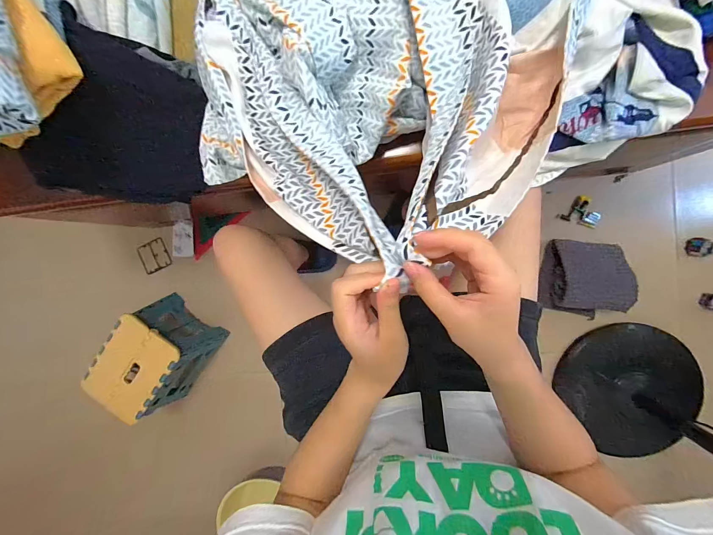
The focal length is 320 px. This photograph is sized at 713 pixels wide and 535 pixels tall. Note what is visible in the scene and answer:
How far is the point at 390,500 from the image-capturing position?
0.272 m

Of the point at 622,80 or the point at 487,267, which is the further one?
the point at 622,80

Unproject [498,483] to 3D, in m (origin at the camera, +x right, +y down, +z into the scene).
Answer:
(0.121, 0.185, 0.274)

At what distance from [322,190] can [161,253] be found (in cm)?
89.0

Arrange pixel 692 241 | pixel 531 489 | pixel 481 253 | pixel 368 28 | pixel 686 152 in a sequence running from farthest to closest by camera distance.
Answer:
1. pixel 692 241
2. pixel 686 152
3. pixel 368 28
4. pixel 531 489
5. pixel 481 253

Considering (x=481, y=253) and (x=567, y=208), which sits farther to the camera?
(x=567, y=208)

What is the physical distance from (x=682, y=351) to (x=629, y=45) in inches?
36.00

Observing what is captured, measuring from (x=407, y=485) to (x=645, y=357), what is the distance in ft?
3.318

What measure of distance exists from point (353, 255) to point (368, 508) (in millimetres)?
226

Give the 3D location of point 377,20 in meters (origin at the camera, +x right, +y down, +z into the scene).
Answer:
(0.025, -0.289, 0.377)

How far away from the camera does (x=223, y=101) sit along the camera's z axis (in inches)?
16.21

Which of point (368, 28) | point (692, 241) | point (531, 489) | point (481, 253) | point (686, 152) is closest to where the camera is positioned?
point (481, 253)

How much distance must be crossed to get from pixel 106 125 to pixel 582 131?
0.716 metres

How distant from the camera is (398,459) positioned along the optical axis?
0.312 m

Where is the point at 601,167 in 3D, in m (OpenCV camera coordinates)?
(0.638, -0.259, 0.835)

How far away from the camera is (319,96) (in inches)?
14.47

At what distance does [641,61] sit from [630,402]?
3.123 ft

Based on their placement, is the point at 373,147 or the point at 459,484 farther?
the point at 373,147

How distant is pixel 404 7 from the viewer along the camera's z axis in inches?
14.49

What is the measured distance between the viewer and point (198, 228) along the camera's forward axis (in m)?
1.006

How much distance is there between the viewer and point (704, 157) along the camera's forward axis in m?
0.871

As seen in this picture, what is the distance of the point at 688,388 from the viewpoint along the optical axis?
0.869m

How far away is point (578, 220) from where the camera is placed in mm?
907
